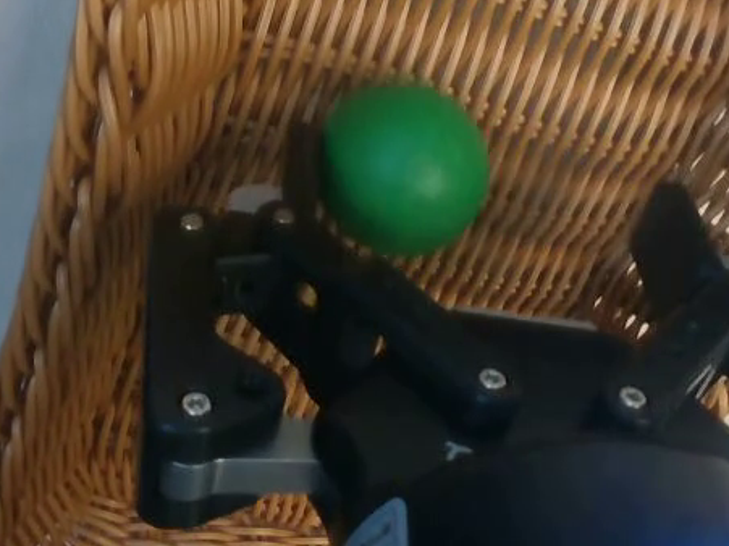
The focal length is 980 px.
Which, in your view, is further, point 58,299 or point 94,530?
point 94,530

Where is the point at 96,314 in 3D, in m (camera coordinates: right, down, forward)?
(-0.071, 0.011, 0.260)

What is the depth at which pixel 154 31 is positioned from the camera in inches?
8.35

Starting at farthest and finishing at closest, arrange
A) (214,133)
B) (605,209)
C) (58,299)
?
(605,209), (214,133), (58,299)

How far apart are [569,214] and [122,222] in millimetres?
129

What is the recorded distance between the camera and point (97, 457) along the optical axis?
1.086ft

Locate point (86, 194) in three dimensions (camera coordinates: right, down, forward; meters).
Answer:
(-0.062, -0.017, 0.222)

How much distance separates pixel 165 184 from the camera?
10.21 inches

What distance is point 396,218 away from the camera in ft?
0.742

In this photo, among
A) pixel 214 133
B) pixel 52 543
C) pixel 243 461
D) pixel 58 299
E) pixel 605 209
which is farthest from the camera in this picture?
pixel 52 543

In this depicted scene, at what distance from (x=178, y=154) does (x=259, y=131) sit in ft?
0.080

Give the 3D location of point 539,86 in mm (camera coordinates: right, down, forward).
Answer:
(47, -50, 266)

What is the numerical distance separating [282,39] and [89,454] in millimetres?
162

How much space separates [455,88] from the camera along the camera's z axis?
0.265 meters

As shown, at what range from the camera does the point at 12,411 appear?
0.256 meters

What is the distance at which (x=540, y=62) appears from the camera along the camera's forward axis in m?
0.262

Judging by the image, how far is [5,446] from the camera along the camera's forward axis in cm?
26.3

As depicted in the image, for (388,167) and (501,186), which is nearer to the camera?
(388,167)

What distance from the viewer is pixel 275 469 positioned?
0.147 meters

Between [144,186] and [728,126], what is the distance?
6.16 inches

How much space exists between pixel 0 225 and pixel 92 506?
10.6cm

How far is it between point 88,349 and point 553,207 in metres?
0.139

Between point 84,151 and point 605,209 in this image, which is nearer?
point 84,151
